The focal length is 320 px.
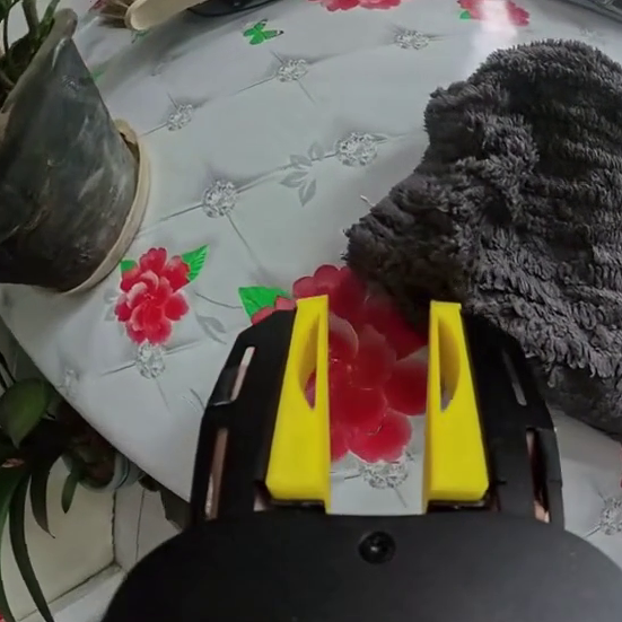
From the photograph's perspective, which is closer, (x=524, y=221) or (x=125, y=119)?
(x=524, y=221)

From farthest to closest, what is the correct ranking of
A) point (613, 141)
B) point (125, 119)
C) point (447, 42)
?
point (125, 119), point (447, 42), point (613, 141)

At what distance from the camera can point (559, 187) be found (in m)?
0.139

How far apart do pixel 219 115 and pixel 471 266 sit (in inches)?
10.90

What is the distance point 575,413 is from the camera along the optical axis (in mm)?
141

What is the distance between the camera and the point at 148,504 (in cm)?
117.8

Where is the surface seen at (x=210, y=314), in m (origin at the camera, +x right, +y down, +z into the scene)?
(-0.079, 0.003, 0.246)

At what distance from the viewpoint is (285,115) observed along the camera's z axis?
256mm

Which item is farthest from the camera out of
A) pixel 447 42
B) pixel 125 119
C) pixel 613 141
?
pixel 125 119

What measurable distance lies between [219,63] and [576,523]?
552 mm

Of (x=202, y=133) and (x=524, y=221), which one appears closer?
(x=524, y=221)

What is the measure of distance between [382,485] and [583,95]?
11.36 inches

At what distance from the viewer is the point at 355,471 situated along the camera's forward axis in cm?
20.0

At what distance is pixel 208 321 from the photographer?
0.245 meters

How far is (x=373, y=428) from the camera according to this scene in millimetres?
202

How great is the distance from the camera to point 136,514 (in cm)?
120.4

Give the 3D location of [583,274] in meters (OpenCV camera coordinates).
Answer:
(0.156, -0.021, 0.138)

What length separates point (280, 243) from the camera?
0.788 feet

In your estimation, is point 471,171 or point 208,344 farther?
point 208,344

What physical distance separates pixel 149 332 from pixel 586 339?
1.031 ft

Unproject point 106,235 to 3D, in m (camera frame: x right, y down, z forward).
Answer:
(-0.177, -0.061, 0.242)

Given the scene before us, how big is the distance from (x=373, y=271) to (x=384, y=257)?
0.015 meters

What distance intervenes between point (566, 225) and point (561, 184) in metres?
0.026
